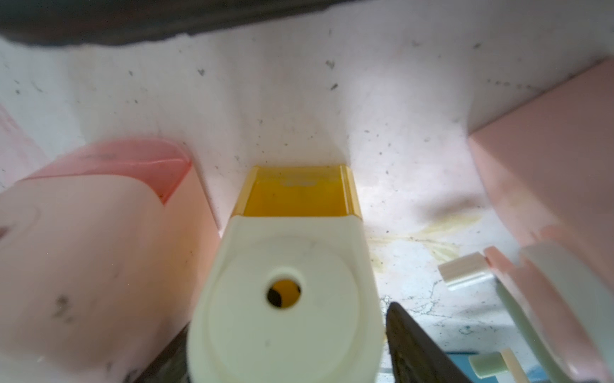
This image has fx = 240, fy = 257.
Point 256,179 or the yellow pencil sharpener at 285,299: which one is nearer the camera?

The yellow pencil sharpener at 285,299.

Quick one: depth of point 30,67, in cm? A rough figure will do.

9 cm.

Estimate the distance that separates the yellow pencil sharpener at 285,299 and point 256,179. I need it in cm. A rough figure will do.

5 cm.

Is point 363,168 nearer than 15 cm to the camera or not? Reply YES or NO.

YES.

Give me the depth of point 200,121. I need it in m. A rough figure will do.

0.10 m.

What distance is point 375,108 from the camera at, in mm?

94 mm.

